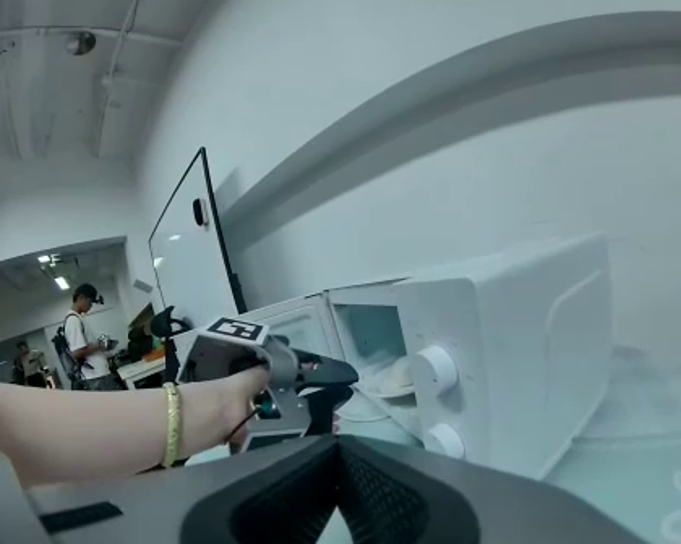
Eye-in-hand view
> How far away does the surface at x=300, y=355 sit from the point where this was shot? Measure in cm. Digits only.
26.7
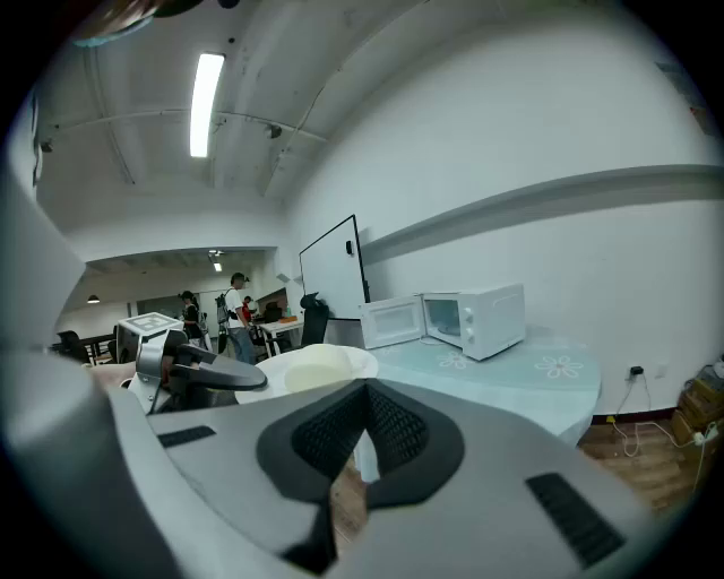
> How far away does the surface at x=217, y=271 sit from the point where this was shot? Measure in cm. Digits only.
489.5
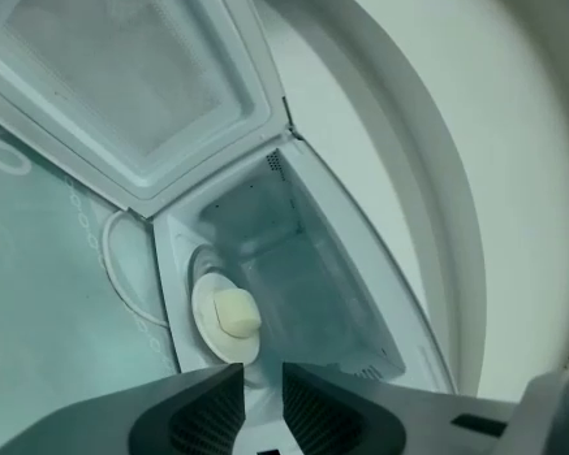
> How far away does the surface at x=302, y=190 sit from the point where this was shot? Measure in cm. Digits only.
23.4
